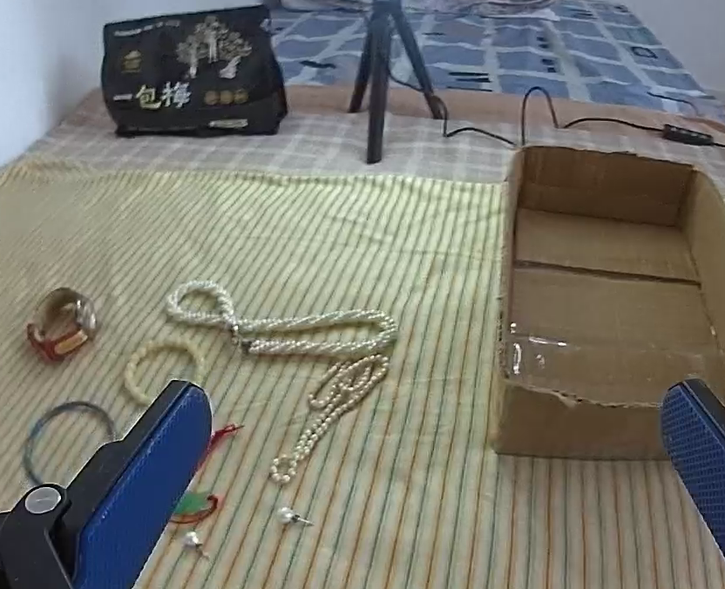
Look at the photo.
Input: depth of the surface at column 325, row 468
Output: 28.4 centimeters
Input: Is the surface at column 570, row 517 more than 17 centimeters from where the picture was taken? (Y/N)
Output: Y
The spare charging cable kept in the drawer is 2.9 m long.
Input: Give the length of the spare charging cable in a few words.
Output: 2.9 m long
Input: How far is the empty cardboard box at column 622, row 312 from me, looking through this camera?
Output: 34.5 centimeters
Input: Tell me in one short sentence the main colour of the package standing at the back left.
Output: The package is mainly black.
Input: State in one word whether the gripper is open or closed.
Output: Open
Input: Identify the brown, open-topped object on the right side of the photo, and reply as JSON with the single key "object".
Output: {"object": "cardboard box"}
